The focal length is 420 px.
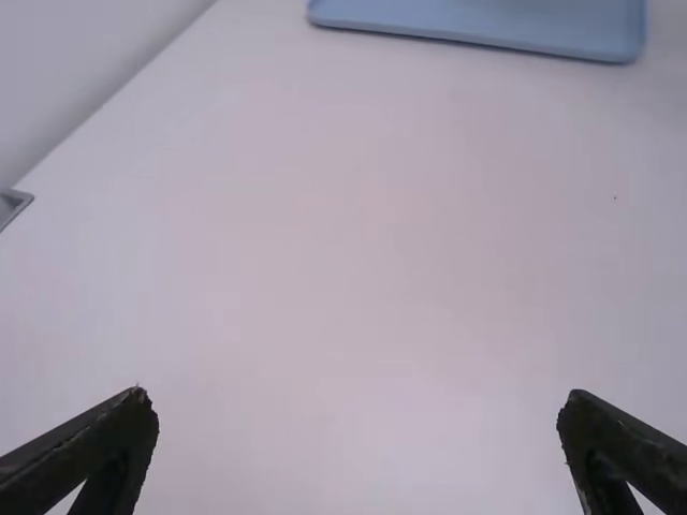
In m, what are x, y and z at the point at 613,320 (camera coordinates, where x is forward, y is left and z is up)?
(0.263, -0.165, -0.037)

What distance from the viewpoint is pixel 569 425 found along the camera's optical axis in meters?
0.091

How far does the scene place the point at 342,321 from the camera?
10.75 inches

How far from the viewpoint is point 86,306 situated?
0.291 metres

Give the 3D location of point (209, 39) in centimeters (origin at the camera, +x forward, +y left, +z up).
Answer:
(50.3, 17.3, 27.0)

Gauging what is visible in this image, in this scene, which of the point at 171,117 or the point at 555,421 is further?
the point at 171,117

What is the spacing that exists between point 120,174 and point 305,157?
0.166m

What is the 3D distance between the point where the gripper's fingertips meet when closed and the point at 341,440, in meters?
0.151

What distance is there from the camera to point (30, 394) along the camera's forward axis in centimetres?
25.6

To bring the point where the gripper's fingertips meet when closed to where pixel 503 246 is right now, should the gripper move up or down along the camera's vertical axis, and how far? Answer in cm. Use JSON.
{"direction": "up", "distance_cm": 4.5}

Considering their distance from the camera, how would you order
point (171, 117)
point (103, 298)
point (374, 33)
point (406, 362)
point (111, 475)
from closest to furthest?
point (111, 475) < point (406, 362) < point (103, 298) < point (171, 117) < point (374, 33)

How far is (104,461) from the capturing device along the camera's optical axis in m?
0.077

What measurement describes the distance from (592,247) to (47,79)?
0.506 metres

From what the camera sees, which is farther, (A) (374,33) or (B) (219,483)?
(A) (374,33)

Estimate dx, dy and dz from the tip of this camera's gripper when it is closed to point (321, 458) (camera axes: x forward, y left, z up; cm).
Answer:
(13.1, 1.7, -7.2)

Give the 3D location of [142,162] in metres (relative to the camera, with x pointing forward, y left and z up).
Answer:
(0.377, 0.191, 0.090)

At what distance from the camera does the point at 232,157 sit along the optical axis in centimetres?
37.3

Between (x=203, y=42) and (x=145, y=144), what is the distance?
0.188 m

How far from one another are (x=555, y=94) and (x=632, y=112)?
68 mm

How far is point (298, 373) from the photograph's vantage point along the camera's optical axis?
0.254 meters

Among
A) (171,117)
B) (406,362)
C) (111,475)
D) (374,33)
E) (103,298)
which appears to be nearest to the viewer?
(111,475)

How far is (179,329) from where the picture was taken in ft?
0.907

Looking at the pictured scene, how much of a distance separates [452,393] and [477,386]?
15mm

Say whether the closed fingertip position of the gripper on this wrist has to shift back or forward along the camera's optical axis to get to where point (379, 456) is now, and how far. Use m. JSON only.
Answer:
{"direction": "forward", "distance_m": 0.130}

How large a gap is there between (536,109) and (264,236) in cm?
27.5

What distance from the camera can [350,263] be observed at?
29.9 centimetres

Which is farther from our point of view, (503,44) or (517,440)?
(503,44)
